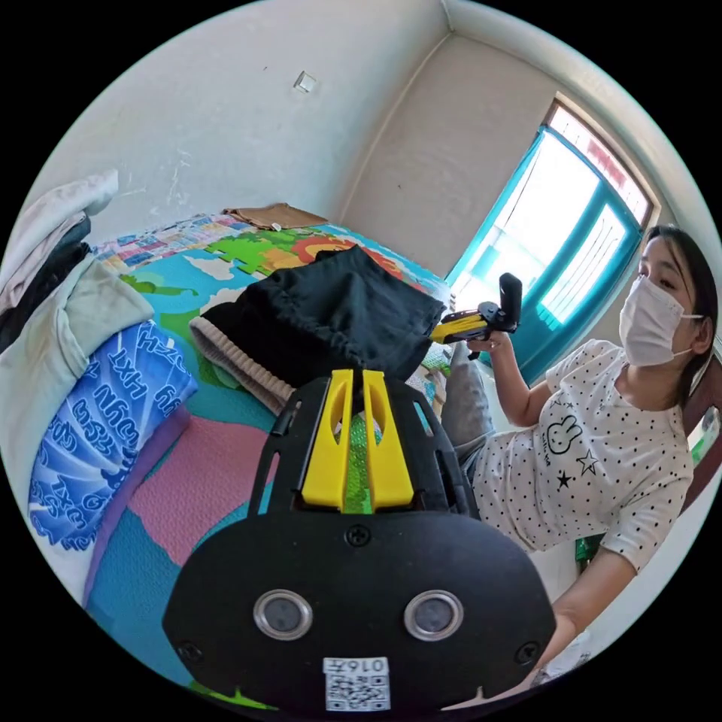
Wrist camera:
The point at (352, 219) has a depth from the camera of 6.6 feet.
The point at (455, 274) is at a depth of 6.8 feet.
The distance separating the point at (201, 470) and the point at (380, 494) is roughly 0.8 feet.
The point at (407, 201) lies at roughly 5.6 feet from the camera.
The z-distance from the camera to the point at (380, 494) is 0.2 feet.
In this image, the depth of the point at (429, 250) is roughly 6.3 feet.
